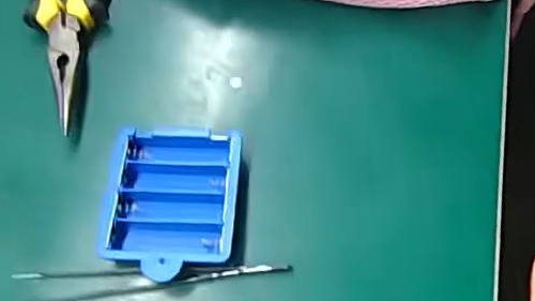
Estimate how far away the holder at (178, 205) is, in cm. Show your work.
Opposite edges: (167, 129), (167, 282)
Physical span ~ 7.7 cm
Span in pixels = 282 - 129 = 153 px
Focal length ~ 650 px
Depth = focal length * physical span / span in pixels = 650 * 7.7 / 153 = 32.7 cm
